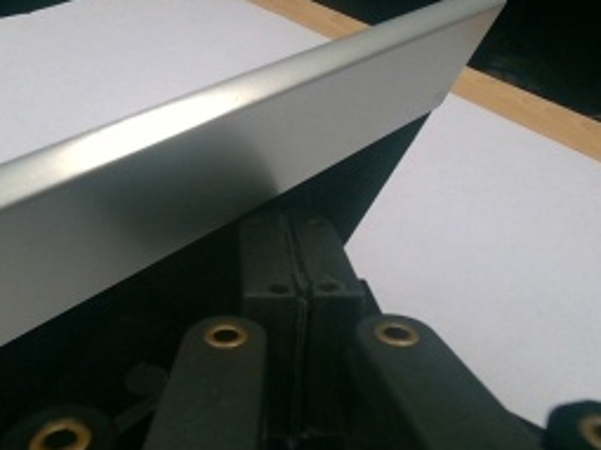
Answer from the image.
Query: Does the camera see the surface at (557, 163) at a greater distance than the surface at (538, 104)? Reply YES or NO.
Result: NO.
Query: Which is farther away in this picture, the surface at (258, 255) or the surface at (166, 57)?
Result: The surface at (166, 57).
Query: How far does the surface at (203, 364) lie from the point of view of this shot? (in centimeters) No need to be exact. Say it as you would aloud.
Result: Six centimetres.
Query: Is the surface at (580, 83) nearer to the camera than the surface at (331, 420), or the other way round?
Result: The surface at (331, 420).
